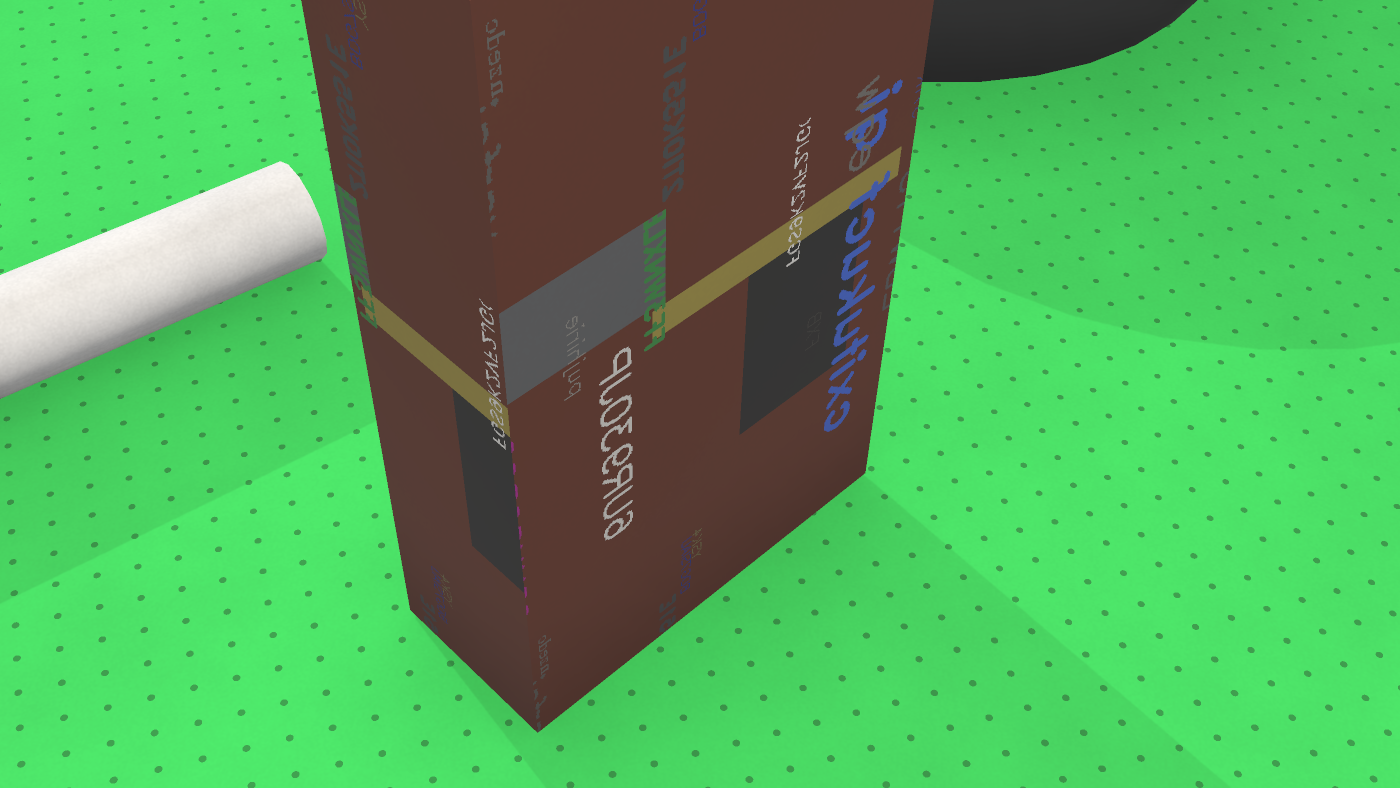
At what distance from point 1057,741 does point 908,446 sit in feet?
0.26

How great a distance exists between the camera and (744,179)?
0.902ft

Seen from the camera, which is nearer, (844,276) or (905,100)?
(905,100)

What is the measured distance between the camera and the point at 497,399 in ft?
0.86

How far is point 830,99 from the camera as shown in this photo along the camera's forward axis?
280mm

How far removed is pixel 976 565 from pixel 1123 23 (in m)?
0.17

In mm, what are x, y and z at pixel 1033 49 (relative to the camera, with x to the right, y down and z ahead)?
(89, -92, 458)

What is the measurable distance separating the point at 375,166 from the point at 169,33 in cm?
25.9

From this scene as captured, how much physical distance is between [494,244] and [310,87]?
0.25 meters

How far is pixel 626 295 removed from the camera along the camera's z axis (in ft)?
0.88

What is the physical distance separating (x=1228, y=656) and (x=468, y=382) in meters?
0.17

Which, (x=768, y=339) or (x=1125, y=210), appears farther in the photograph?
(x=1125, y=210)

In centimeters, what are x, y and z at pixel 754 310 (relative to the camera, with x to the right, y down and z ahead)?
(1.0, -1.5, 30.1)

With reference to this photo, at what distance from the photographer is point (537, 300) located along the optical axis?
25.3 centimetres

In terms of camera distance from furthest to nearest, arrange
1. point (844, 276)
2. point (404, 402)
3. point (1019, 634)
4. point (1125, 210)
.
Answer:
point (1125, 210)
point (1019, 634)
point (844, 276)
point (404, 402)

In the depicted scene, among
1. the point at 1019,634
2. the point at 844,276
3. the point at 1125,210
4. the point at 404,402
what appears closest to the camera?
the point at 404,402

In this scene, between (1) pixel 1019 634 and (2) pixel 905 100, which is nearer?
(2) pixel 905 100

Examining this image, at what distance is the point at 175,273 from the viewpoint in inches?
15.28

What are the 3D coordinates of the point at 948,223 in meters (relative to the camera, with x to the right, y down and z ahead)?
(0.063, -0.043, 0.434)

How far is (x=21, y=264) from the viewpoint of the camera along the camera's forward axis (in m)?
0.42

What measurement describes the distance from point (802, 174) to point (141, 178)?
22.1 cm

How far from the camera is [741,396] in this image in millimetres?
316

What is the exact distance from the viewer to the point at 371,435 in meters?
0.38
